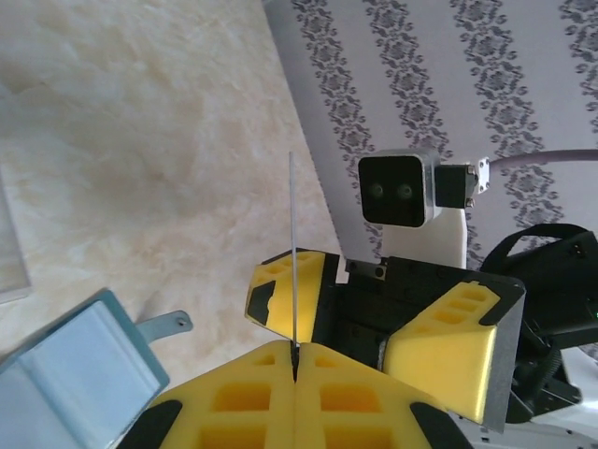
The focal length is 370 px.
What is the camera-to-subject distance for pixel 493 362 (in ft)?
0.418

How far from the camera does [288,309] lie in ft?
0.646

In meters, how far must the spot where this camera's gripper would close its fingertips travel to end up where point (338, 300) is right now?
0.143

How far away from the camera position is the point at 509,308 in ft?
0.454

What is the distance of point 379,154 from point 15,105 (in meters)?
0.290

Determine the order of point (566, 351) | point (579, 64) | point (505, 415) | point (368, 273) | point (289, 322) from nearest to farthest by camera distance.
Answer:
point (505, 415)
point (289, 322)
point (368, 273)
point (566, 351)
point (579, 64)

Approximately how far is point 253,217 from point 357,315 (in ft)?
1.036

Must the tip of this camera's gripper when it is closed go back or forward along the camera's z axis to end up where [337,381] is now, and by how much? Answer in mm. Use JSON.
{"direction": "back", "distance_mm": 23}

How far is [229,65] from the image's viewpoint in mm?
564

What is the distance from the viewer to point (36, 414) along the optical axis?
0.809 ft

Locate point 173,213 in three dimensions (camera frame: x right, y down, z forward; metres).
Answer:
(-0.130, -0.015, 0.401)

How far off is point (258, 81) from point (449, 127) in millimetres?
347

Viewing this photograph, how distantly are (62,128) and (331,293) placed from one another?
275 millimetres

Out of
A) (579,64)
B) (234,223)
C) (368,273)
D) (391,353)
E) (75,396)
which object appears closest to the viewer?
(391,353)

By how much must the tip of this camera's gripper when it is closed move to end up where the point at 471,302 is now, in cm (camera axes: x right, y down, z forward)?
(7.0, -0.4, 5.2)

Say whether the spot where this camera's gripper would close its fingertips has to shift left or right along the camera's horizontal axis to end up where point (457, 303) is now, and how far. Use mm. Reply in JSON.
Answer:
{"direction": "right", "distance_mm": 66}

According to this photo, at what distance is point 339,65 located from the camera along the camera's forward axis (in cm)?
72.6

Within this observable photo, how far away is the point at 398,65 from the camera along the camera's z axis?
2.209 feet

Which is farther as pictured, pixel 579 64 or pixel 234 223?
pixel 579 64

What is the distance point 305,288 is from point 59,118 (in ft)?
0.893

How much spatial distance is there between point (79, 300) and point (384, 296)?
0.793 ft

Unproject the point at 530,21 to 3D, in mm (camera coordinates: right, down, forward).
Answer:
(370, -320, 566)

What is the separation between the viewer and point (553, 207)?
0.598 metres

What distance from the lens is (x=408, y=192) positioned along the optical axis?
0.203 meters

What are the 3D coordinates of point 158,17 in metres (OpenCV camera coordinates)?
(-0.168, -0.263, 0.456)

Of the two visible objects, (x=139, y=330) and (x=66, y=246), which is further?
(x=139, y=330)
